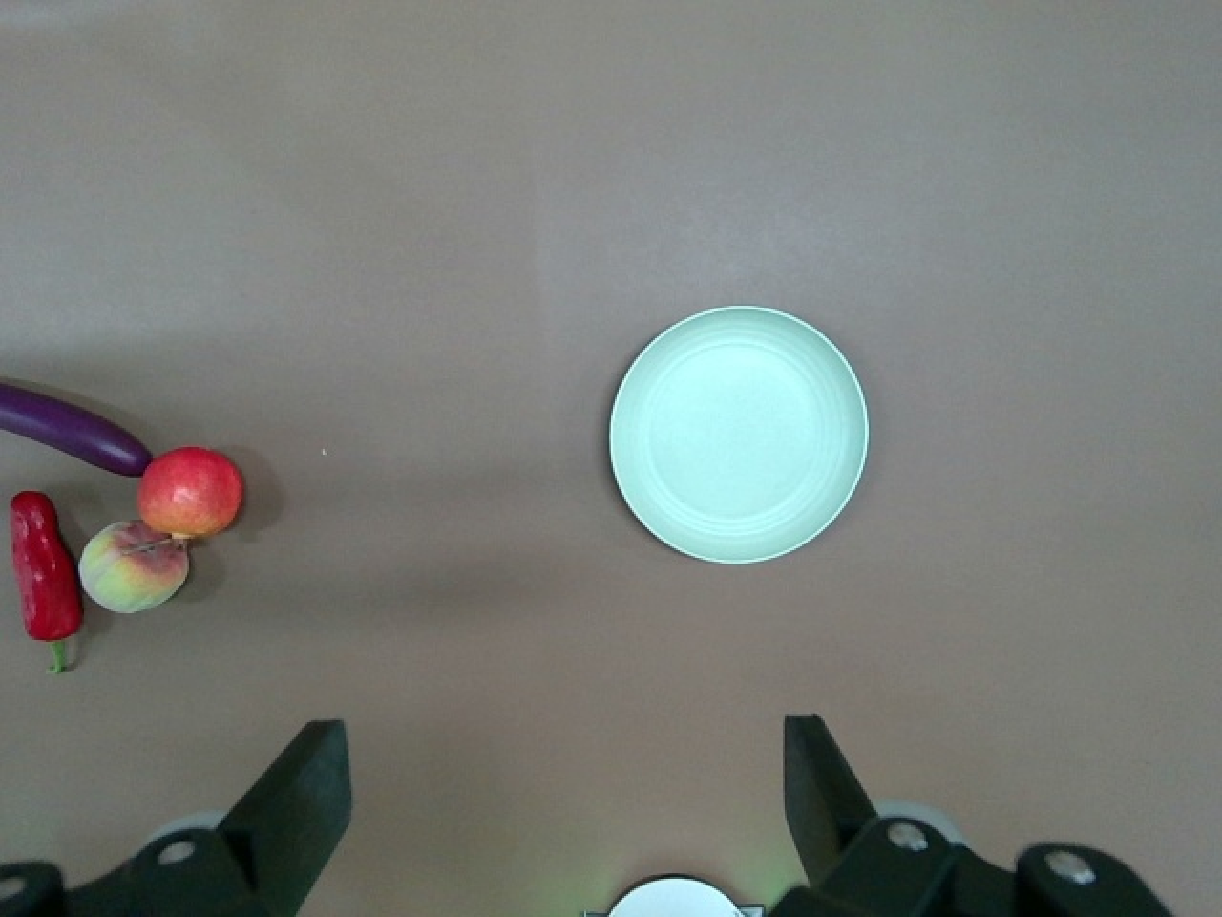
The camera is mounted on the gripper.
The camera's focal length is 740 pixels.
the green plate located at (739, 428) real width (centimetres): 22.8
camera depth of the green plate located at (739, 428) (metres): 0.663
